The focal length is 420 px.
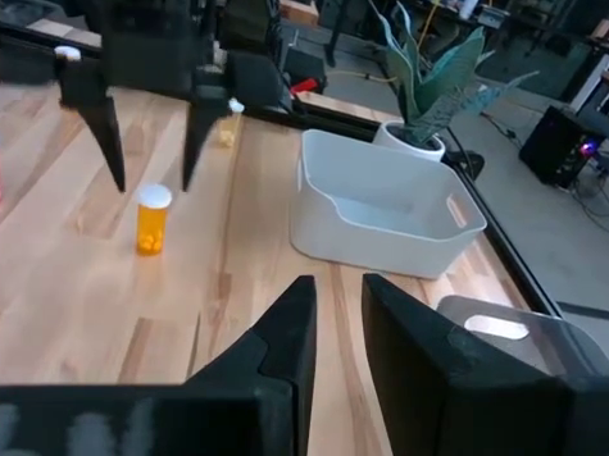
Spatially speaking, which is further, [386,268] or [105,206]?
[386,268]

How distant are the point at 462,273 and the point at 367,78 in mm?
3486

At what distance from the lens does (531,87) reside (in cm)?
418.8

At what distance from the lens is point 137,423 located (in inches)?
1.41

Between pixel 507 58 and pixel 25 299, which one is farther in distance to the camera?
pixel 507 58

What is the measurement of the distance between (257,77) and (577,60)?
15.595 ft

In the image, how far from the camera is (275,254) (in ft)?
1.358

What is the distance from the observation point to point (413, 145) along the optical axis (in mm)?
567

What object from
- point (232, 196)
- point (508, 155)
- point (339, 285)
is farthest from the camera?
point (508, 155)

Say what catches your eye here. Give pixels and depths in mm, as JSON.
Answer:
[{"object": "white cap", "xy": [155, 195], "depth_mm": 336}]

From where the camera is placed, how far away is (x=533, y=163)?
323.4 cm

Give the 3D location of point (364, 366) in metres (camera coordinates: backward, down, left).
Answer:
(-0.338, 0.112, -0.049)

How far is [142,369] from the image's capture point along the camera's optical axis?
0.283 meters

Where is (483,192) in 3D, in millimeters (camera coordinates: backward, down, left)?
(-2701, -229, -1164)

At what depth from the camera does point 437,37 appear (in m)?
3.568

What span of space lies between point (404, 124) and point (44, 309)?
45.7cm

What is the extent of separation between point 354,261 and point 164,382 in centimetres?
21.7

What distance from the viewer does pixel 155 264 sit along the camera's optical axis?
35.9cm
